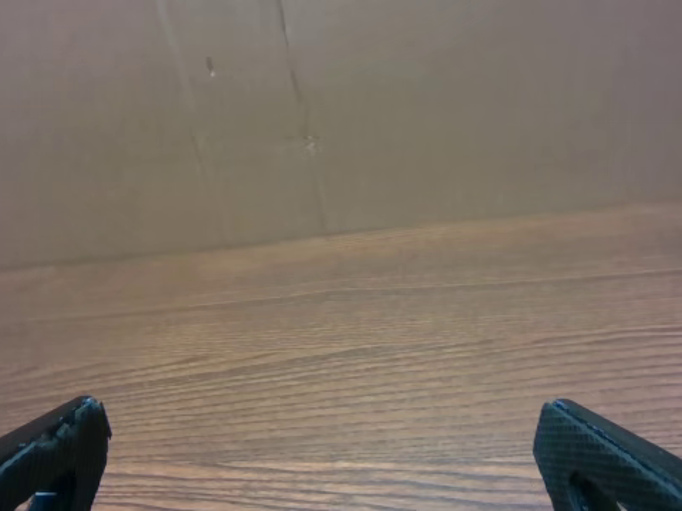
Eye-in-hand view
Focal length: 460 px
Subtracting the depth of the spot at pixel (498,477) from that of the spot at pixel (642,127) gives 10.3 inches.
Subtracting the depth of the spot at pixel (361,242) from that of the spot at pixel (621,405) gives -11.7 inches.
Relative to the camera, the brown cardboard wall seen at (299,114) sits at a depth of 22.5 inches.
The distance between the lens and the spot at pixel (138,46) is 21.6 inches.
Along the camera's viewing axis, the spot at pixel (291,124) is 22.7 inches out.
